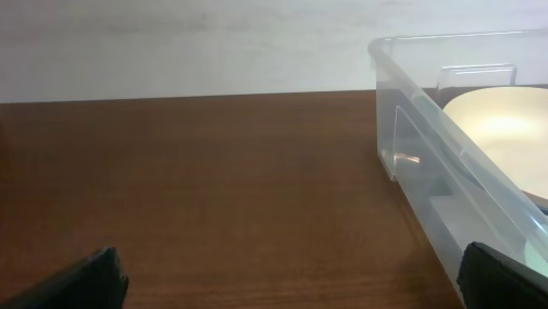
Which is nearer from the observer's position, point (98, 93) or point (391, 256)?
point (391, 256)

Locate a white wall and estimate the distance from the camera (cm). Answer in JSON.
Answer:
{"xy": [164, 17], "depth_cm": 56.5}

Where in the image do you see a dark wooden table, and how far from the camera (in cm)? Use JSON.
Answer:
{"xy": [197, 193], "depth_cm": 40.5}

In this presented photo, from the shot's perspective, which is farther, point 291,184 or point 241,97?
point 241,97

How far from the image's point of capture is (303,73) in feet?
1.973

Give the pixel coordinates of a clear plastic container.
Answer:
[414,160]

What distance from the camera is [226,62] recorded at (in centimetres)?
59.9

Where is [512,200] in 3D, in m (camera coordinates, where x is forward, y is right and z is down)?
(0.155, 0.109, 0.021)

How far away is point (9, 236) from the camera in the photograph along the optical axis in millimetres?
368

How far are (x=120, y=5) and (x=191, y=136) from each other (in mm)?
245

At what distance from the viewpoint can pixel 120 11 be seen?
1.845ft

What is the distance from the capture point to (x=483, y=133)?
0.379m

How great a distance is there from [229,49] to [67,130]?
0.920 ft

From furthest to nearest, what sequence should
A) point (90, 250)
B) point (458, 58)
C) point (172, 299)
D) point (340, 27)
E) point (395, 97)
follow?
point (340, 27)
point (458, 58)
point (90, 250)
point (395, 97)
point (172, 299)

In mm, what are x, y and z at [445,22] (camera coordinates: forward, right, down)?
(542, 276, -213)

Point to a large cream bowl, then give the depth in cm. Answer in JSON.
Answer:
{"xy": [539, 144], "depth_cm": 36.8}

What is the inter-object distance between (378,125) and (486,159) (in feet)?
0.770

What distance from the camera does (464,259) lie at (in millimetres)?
93

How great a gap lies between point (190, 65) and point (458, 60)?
41.6 centimetres

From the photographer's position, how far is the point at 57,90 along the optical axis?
645 mm

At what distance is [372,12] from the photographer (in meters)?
0.542
